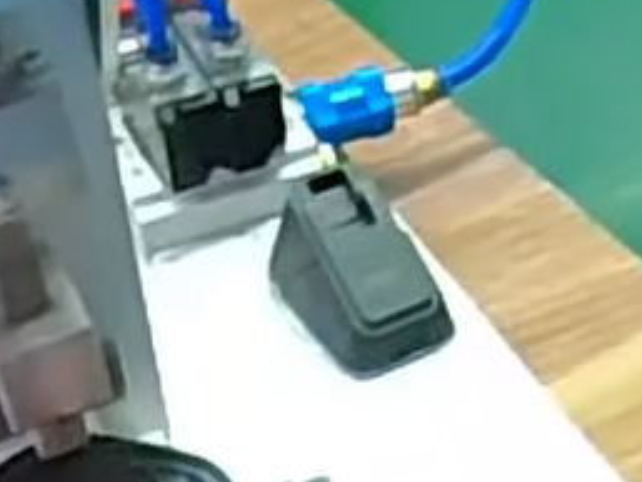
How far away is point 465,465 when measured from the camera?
1.763 ft

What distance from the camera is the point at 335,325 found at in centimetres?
58.2

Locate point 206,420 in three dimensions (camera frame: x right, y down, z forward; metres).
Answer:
(-0.035, 0.055, 0.551)

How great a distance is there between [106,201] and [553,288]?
225 millimetres

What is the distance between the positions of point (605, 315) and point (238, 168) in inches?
5.56

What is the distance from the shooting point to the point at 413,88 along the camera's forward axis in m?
0.68

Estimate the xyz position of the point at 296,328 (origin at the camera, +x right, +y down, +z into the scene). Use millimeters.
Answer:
(-8, 29, 595)

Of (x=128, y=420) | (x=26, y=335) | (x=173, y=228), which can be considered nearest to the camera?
(x=26, y=335)

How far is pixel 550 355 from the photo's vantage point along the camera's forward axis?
623 mm

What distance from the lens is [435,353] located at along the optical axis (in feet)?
1.90

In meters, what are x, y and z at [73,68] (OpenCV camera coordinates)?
(-0.059, -0.042, 0.437)

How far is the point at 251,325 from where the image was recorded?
596 millimetres

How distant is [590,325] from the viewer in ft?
2.06

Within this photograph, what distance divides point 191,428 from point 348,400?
50 mm

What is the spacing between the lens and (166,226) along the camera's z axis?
631mm

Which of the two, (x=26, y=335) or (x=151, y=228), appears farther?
(x=151, y=228)

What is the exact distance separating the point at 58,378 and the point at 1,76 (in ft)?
0.29

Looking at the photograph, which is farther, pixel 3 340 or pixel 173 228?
pixel 173 228

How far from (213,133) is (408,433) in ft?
0.46

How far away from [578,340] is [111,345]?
201 millimetres

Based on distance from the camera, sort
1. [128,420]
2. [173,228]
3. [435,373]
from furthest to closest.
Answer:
[173,228], [435,373], [128,420]

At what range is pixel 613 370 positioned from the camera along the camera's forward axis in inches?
24.19
